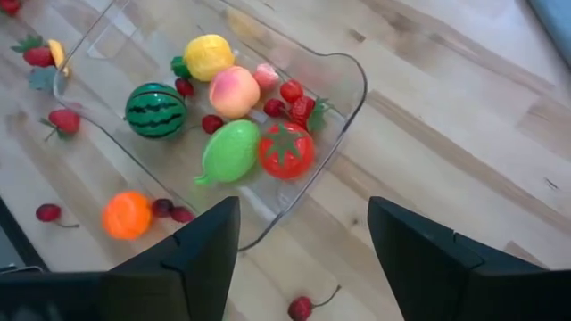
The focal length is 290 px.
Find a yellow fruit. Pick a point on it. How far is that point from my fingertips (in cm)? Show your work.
Where the fingertips would meet: pixel (313, 209), depth ~ 10.9 cm
Yellow fruit: pixel (209, 56), depth ~ 31.1 cm
Forward = object depth - fingertip depth = 31.1 - 10.9 = 20.2 cm
Right of the fingertips ~ -9.2 cm
Down from the fingertips ~ -12.9 cm
Distance = sqrt(forward**2 + right**2 + down**2) = sqrt(20.2**2 + (-9.2)**2 + (-12.9)**2) = 25.7 cm
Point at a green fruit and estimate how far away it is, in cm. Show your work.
Pixel: (228, 156)
Edge pixels: (221, 181), (242, 119)
Span in pixels = sqrt((242 - 221)**2 + (181 - 119)**2) = 65 px
Physical span ~ 6.5 cm
Depth = focal length * physical span / span in pixels = 290 * 6.5 / 65 = 29.0 cm
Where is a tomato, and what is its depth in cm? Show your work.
Pixel: (286, 148)
Edge pixels: (258, 151), (314, 151)
Span in pixels = 314 - 258 = 56 px
Physical span ~ 5.2 cm
Depth = focal length * physical span / span in pixels = 290 * 5.2 / 56 = 26.9 cm
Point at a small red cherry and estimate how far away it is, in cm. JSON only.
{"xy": [212, 121], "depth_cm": 31.7}
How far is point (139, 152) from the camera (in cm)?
35.6
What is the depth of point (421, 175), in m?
0.283
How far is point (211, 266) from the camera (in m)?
0.073
